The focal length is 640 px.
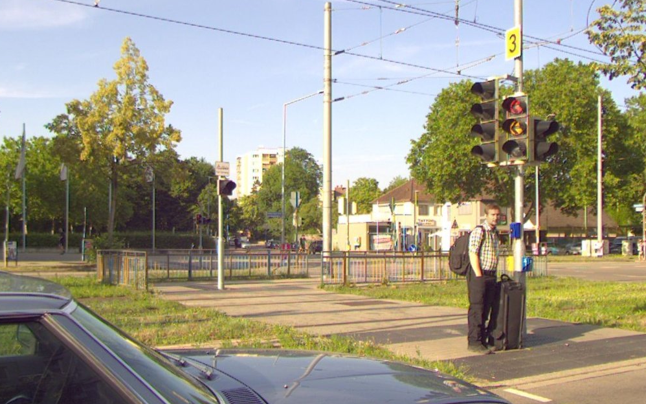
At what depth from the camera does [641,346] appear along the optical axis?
8305mm

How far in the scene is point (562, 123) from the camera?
194 ft

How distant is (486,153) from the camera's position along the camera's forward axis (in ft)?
29.1

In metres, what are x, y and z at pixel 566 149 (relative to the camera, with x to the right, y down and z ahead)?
(20.17, -4.17, 56.10)

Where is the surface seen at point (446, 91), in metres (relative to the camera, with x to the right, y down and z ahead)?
(10.26, -8.93, 55.55)

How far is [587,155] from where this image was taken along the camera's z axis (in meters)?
56.7

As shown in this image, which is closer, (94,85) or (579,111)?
(94,85)

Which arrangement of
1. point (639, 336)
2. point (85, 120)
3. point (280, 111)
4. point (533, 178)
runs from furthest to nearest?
point (533, 178) > point (280, 111) > point (85, 120) > point (639, 336)

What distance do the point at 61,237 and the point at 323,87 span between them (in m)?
31.1

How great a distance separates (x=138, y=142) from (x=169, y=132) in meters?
1.65

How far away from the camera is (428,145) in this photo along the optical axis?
58580mm

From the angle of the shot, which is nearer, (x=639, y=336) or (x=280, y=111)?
(x=639, y=336)

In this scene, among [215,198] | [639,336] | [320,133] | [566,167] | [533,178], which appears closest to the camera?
[639,336]

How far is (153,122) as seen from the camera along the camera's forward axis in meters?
31.2

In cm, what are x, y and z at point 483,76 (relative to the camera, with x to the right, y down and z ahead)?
(212, -162, 889)

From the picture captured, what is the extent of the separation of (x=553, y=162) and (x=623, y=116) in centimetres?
1073

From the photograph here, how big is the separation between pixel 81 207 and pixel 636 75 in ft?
207

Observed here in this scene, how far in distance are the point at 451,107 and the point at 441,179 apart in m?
6.99

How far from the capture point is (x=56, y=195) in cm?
5904

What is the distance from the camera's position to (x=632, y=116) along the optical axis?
72.2 metres

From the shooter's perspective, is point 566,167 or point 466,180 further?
point 466,180

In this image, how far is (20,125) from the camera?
49.4 meters

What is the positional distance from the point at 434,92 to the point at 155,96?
124 ft
